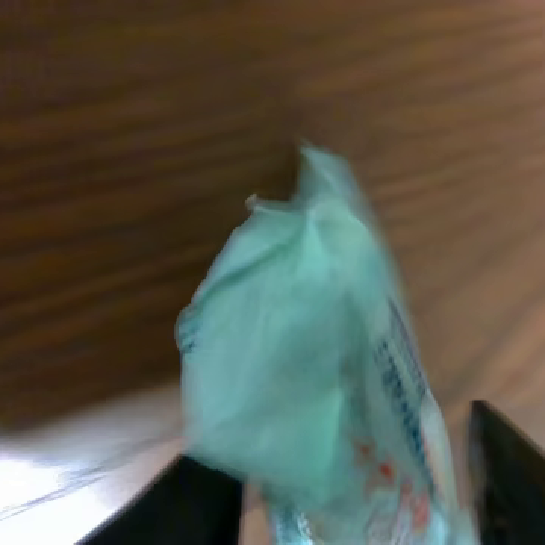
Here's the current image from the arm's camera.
jaws-to-teal packet translation - left by 0.6 centimetres, up by 1.0 centimetres, forward by 0.0 centimetres
